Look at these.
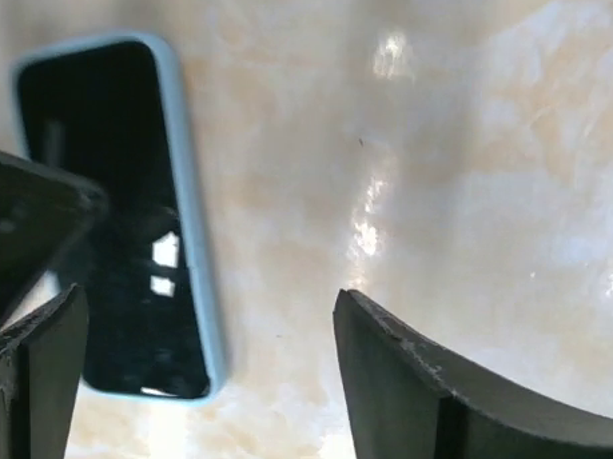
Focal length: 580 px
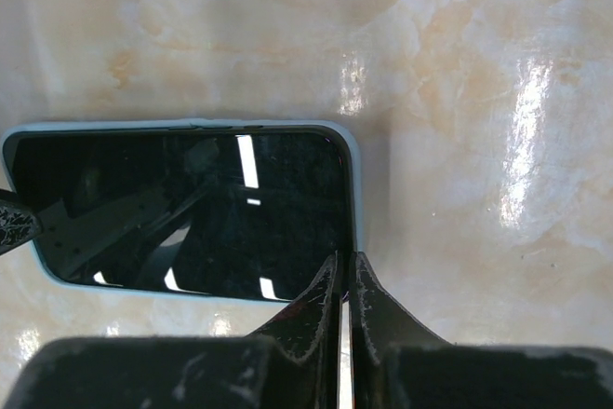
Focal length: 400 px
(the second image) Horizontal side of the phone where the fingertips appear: right
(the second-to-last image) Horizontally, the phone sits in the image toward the left.
